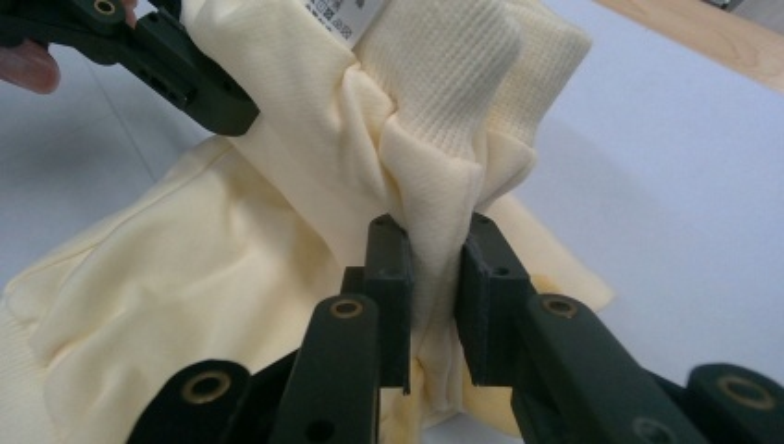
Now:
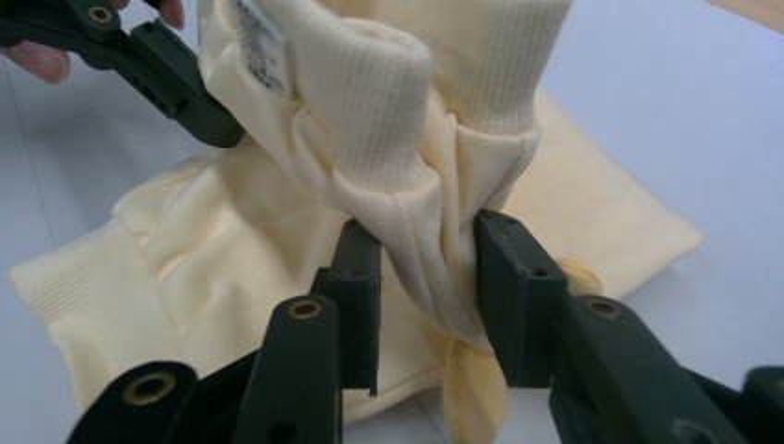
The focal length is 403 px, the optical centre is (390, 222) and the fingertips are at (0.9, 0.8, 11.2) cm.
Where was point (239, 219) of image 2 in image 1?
[146, 291]
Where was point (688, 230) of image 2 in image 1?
[601, 287]
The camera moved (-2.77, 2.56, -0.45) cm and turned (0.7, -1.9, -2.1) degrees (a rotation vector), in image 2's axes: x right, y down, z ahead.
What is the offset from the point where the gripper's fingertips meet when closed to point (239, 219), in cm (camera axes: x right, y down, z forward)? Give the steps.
In image 1: (146, 291)
Lens distortion: small
Corrected for the turn = (146, 291) rotated by (-0.7, 1.9, 2.1) degrees = (161, 286)
Parallax in x = 161 − 239 = -78 px
Pixels from centre = 161 − 390 = -229 px
Depth = (focal length × move right − pixels from centre × move ahead) ÷ parallax = (403 × (-2.77) − (-229) × (-0.45)) ÷ (-78) = (-1116.31 − 103.05) ÷ (-78) = -1219.36 ÷ (-78) = 15.6 cm
Right of the camera = (x − centre x) × depth ÷ focal length = (239 − 390) × 15.6 ÷ 403 = -5.8 cm
Down from the camera = (y − centre y) × depth ÷ focal length = (219 − 222) × 15.6 ÷ 403 = -0.1 cm
From the fingertips = (right, down, depth) − fingertips = (-5.8, -0.1, 15.6) − (0.9, 0.8, 11.2) = (-6.7, -0.9, 4.4) cm
Would the fingertips close on that exact spot? no
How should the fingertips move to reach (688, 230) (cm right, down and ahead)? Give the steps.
In image 1: (601, 287)
Lens distortion: small
Corrected for the turn = (601, 287) rotated by (-0.7, 1.9, 2.1) degrees = (616, 301)
Parallax in x = 616 − 688 = -72 px
Pixels from centre = 616 − 390 = 226 px
Depth = (focal length × move right − pixels from centre × move ahead) ÷ parallax = (403 × (-2.77) − 226 × (-0.45)) ÷ (-72) = (-1116.31 − (-101.7)) ÷ (-72) = -1014.61 ÷ (-72) = 14.1 cm
Right of the camera ≈ 10.6 cm
Down from the camera ≈ 0.3 cm
From the fingertips = (right, down, depth) − fingertips = (10.6, 0.3, 14.1) − (0.9, 0.8, 11.2) = (9.7, -0.5, 2.9) cm
Would the fingertips close on that exact spot? no
